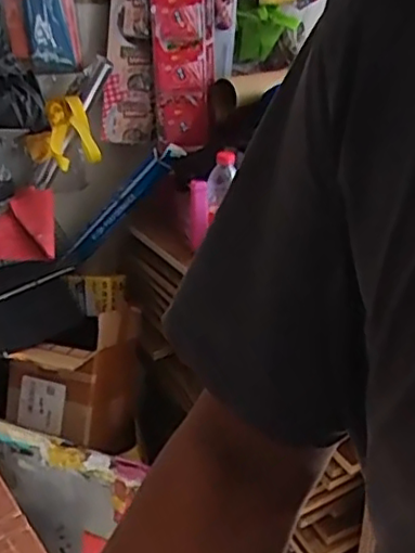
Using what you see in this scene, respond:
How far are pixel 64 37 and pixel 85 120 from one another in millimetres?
163

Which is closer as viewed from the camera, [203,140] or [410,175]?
[410,175]

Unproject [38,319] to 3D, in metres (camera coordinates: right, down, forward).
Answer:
(-0.327, 0.081, 1.358)

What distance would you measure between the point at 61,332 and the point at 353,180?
1.209m

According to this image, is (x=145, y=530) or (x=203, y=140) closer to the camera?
(x=145, y=530)

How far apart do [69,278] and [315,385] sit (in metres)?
1.064

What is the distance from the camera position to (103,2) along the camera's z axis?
1328mm

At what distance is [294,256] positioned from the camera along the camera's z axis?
1.049 feet

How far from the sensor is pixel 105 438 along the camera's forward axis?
147.8 cm

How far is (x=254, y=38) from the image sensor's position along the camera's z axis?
4.859 ft

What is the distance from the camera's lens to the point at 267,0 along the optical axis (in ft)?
4.736

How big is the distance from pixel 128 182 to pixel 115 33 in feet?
0.990

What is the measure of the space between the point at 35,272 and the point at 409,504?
1.152 metres

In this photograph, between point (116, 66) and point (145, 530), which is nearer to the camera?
point (145, 530)

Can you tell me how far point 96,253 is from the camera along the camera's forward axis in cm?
149.7

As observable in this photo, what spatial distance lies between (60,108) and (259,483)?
1.069 m

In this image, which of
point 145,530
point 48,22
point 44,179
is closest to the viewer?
point 145,530

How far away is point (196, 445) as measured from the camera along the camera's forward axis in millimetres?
411

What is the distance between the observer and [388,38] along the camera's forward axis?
0.801ft

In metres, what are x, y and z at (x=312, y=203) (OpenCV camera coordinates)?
(0.047, -0.033, 0.301)

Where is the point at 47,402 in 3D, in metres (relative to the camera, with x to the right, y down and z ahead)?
(-0.318, 0.249, 1.402)

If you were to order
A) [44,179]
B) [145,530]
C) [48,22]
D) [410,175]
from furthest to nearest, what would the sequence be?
[44,179] > [48,22] > [145,530] > [410,175]

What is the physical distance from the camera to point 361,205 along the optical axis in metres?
0.262
